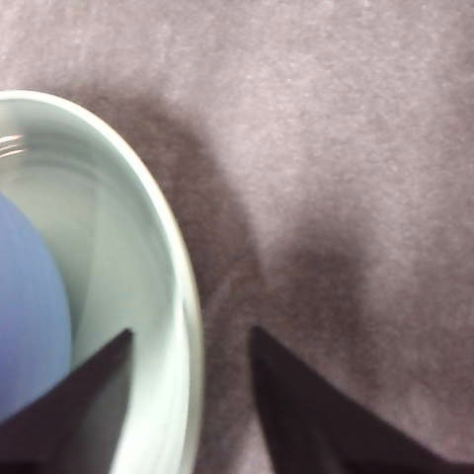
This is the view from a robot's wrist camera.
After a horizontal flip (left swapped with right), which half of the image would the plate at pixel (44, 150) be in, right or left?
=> Right
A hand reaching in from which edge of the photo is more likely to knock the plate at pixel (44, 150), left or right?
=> Left
